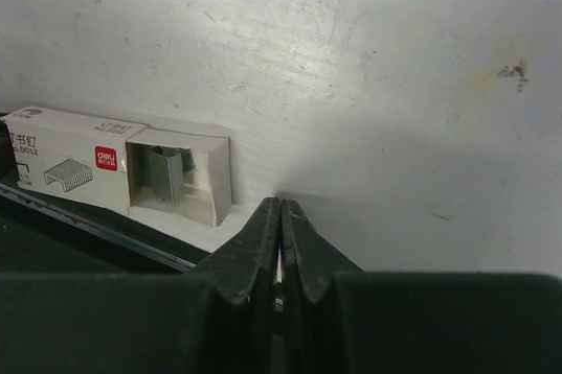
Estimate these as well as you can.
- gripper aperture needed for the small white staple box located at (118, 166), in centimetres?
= 3.3
